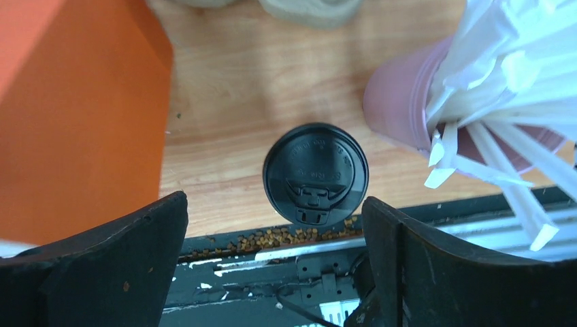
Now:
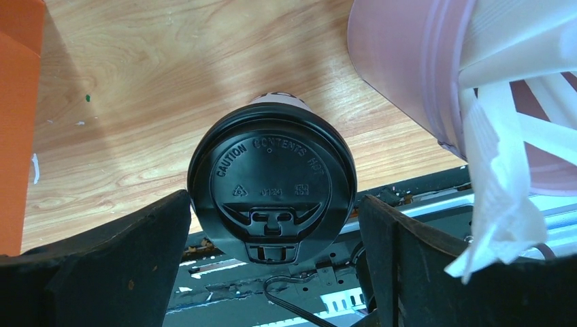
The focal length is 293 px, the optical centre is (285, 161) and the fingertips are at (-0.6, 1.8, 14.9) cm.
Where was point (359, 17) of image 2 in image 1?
[372, 88]
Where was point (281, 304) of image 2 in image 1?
[289, 306]
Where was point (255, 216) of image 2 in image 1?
[304, 191]
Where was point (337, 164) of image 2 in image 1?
[360, 162]
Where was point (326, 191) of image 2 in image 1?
[351, 179]
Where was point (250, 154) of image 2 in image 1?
[309, 148]
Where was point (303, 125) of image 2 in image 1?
[342, 136]
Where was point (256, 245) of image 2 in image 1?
[302, 210]
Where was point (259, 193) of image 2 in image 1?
[310, 175]
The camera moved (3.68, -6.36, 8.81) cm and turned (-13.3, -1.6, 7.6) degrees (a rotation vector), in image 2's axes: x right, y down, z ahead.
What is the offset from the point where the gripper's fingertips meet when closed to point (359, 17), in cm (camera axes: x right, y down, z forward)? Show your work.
Match in image 1: (372, 88)
Lens distortion: small
Corrected for the turn = (372, 88) rotated by (13.3, 1.6, -7.6) degrees = (374, -4)
Shift in y = -4 - 17 = -21 px
Pixels from centre = -4 - 161 = -165 px
Depth = (focal length * move down - pixels from centre * move ahead) / shift = (293 * (-6.36) - (-165) * 8.81) / (-21) = (-1863.48 - (-1453.65)) / (-21) = -409.83 / (-21) = 19.5 cm
Right of the camera = (x - centre x) * depth / focal length = (359 - 285) * 19.5 / 293 = 4.9 cm
Down from the camera = (y - centre y) * depth / focal length = (17 - 161) * 19.5 / 293 = -9.6 cm
Offset = (right, down, depth) - fingertips = (4.9, -9.6, 19.5) - (-0.6, 1.8, 14.9) = (5.5, -11.4, 4.6) cm
Between the fingers? no
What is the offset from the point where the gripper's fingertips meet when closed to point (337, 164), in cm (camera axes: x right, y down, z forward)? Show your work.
Match in image 1: (360, 162)
Lens distortion: small
Corrected for the turn = (360, 162) rotated by (13.3, 1.6, -7.6) degrees = (366, 82)
Shift in y = 82 - 164 = -82 px
Pixels from centre = 82 - 161 = -79 px
Depth = (focal length * move down - pixels from centre * move ahead) / shift = (293 * (-6.36) - (-79) * 8.81) / (-82) = (-1863.48 - (-695.99)) / (-82) = -1167.49 / (-82) = 14.2 cm
Right of the camera = (x - centre x) * depth / focal length = (337 - 285) * 14.2 / 293 = 2.5 cm
Down from the camera = (y - centre y) * depth / focal length = (164 - 161) * 14.2 / 293 = 0.1 cm
Offset = (right, down, depth) - fingertips = (2.5, 0.1, 14.2) - (-0.6, 1.8, 14.9) = (3.1, -1.7, -0.7) cm
Between the fingers? maybe
